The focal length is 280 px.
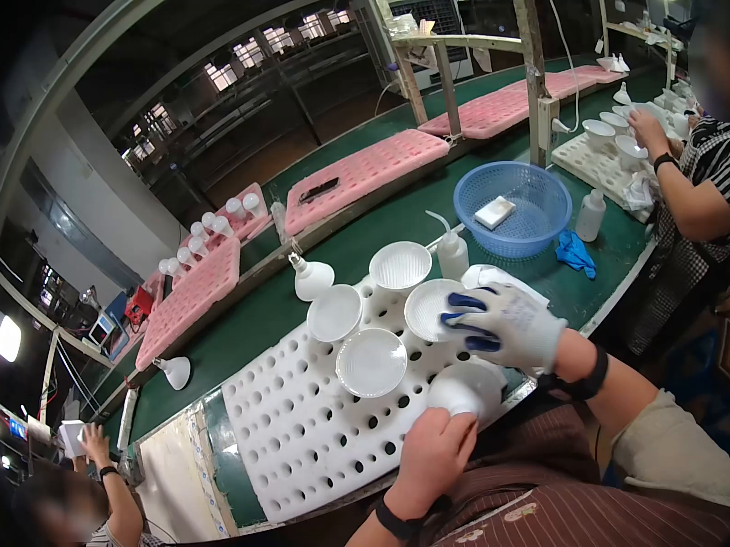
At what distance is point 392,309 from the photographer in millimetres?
571

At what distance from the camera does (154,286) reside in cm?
107.9

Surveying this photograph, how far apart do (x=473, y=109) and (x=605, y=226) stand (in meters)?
0.70

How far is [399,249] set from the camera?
0.54 meters

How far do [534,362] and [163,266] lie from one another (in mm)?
1267

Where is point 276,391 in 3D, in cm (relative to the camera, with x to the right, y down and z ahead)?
(-19.6, 25.3, 54.9)

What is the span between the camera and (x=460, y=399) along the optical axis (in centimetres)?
33.5

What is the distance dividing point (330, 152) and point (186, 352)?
40.44 inches

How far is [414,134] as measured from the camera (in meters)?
0.90

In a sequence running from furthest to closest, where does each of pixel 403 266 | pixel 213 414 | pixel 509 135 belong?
pixel 509 135
pixel 213 414
pixel 403 266

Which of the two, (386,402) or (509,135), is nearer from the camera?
(386,402)

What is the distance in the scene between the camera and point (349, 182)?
31.59 inches

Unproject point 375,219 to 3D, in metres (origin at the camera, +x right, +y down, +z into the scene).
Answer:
(0.028, -0.156, 0.797)

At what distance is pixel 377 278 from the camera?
0.52 m

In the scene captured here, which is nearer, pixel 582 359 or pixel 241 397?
pixel 582 359

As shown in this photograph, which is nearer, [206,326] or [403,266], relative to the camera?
[403,266]

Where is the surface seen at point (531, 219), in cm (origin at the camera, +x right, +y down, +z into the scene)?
(41.6, -14.0, 60.8)

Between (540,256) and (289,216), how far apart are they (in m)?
0.72

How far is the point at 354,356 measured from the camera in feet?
1.45

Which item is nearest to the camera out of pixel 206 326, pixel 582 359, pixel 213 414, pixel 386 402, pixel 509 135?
pixel 582 359

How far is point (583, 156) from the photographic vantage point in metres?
0.63

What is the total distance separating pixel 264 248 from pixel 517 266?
92.0 cm

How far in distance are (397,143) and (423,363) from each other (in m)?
0.75
